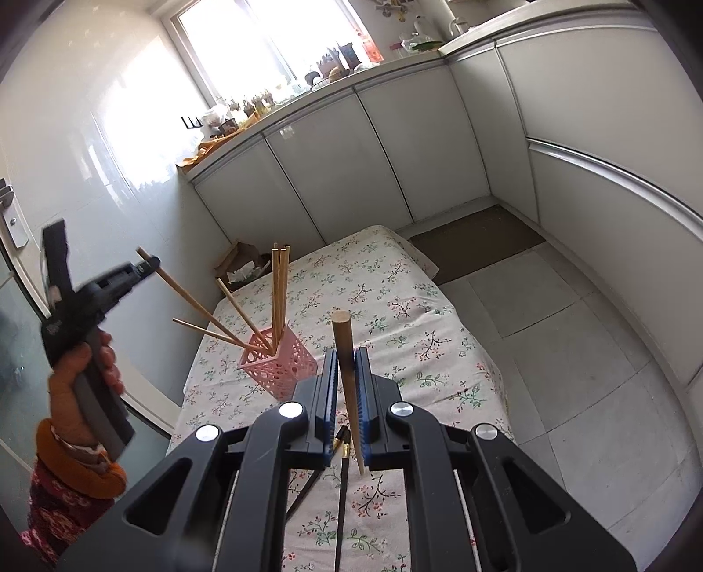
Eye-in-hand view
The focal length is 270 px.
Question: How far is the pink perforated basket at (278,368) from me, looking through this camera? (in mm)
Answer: 351 millimetres

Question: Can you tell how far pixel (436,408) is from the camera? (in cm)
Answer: 28.5 centimetres

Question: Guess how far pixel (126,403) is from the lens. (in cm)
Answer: 37.5 centimetres

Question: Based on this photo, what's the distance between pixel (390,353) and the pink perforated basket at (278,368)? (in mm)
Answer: 162 millimetres

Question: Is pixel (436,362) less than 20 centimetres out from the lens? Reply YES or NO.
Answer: NO

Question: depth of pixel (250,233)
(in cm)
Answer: 114.6 centimetres

